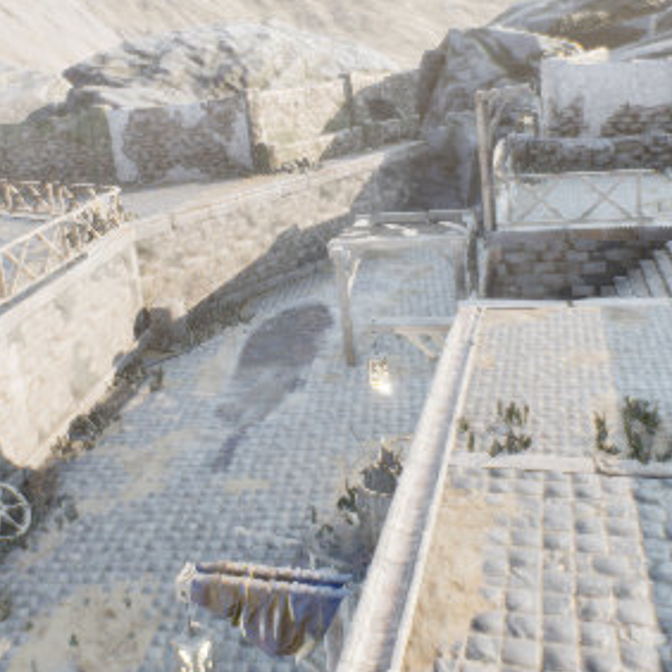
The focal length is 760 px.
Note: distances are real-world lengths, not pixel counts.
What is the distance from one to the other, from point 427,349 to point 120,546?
234 inches

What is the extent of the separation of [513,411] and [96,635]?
668 centimetres

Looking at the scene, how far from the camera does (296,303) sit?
937 inches

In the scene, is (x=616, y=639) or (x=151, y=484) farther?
(x=151, y=484)

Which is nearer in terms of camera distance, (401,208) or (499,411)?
(499,411)

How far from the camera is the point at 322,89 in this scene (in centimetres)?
3068

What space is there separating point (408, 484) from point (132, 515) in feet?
25.2

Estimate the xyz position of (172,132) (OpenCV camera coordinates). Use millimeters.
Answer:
(-6335, -7940, 28316)

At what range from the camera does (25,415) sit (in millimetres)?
15270

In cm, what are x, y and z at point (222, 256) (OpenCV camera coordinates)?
(-358, -261, 2371)

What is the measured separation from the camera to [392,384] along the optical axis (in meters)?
17.7

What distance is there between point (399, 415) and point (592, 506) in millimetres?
9204

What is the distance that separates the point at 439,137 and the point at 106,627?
77.4ft

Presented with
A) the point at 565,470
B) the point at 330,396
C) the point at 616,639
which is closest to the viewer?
the point at 616,639

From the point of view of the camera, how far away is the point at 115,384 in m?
19.0

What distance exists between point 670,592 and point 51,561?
9.87m

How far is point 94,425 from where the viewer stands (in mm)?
16996

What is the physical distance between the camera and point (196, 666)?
7.24m

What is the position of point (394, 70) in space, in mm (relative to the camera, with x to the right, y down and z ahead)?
(3162, -14473, 39657)

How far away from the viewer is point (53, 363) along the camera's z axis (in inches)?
647

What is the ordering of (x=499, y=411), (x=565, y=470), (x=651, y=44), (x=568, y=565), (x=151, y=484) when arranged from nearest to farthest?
(x=568, y=565)
(x=565, y=470)
(x=499, y=411)
(x=151, y=484)
(x=651, y=44)

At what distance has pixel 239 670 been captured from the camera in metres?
10.4

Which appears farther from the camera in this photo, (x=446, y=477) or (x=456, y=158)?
(x=456, y=158)
